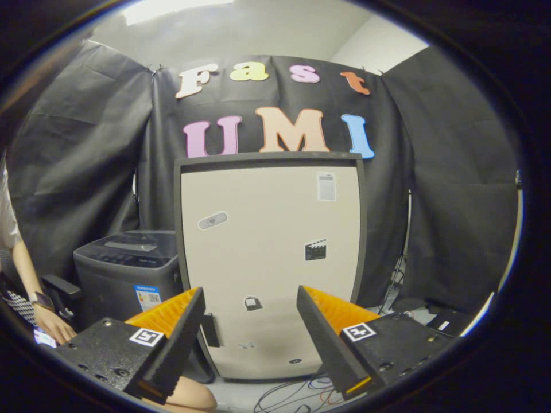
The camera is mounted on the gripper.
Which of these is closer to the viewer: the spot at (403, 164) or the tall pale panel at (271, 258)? tall pale panel at (271, 258)
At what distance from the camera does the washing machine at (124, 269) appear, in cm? 29.5
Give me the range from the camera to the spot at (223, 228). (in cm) 30.0
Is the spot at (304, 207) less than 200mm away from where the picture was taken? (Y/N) N.
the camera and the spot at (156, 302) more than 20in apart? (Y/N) N.
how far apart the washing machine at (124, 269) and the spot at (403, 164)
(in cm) 126.3
